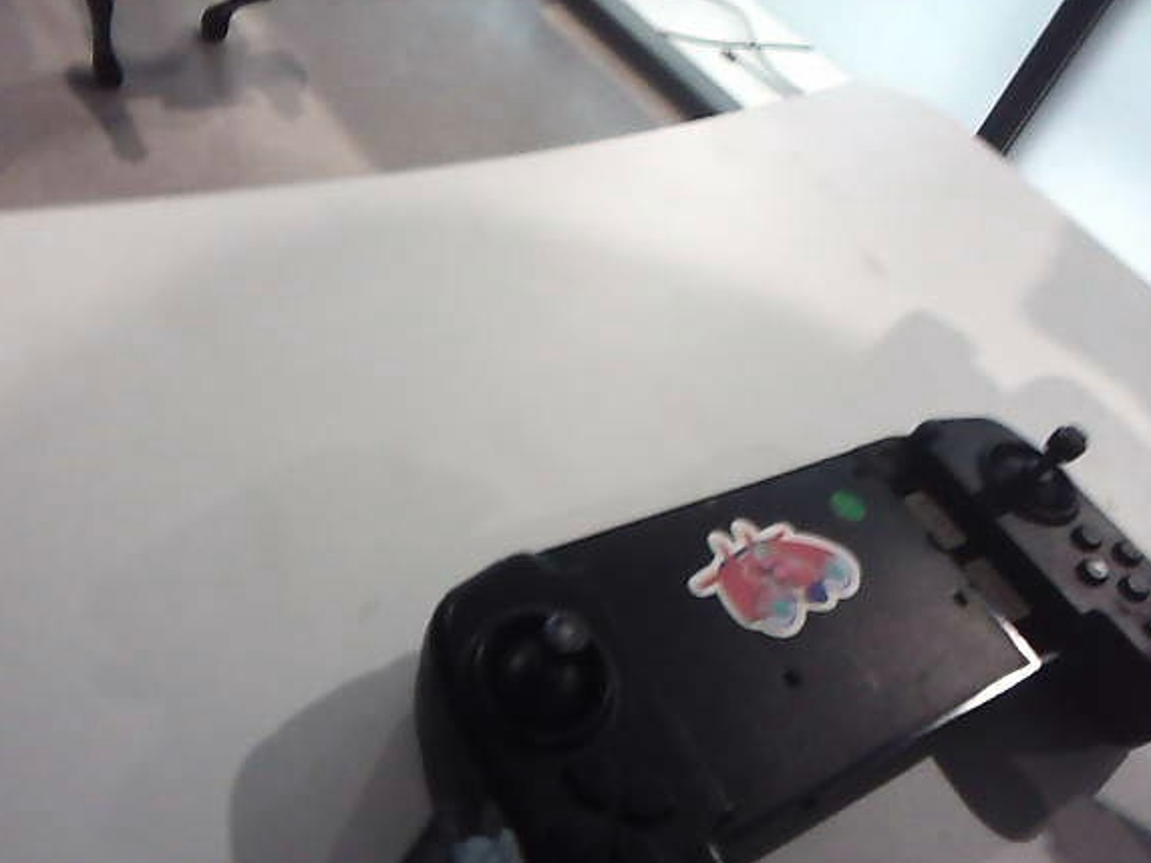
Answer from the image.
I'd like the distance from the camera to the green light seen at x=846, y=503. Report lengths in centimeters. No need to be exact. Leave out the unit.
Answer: 27
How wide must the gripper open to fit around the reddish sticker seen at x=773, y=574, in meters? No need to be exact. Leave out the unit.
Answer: 0.04
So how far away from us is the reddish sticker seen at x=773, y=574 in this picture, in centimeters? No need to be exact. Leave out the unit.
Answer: 24
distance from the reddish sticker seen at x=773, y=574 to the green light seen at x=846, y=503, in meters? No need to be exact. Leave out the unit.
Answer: 0.04
